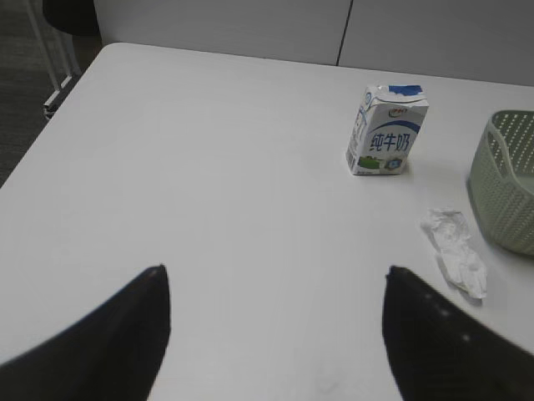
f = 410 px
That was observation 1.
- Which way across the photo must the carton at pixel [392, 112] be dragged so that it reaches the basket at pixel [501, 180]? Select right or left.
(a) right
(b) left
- (a)
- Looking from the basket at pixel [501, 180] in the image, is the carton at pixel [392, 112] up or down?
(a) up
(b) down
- (a)
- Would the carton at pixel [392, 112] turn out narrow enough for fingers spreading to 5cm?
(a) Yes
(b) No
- (b)
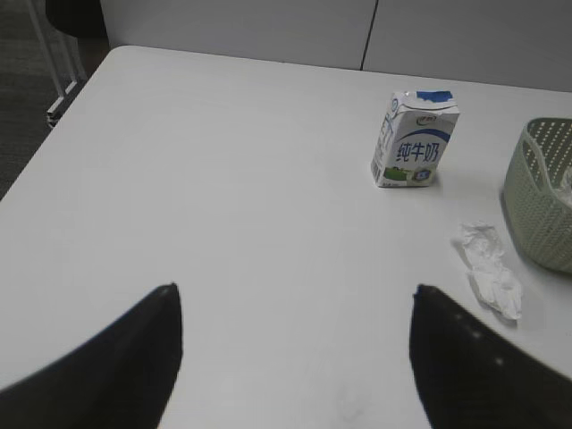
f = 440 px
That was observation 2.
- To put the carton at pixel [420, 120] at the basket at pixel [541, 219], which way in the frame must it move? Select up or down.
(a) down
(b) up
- (a)
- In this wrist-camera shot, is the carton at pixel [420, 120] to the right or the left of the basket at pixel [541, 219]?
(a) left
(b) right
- (a)
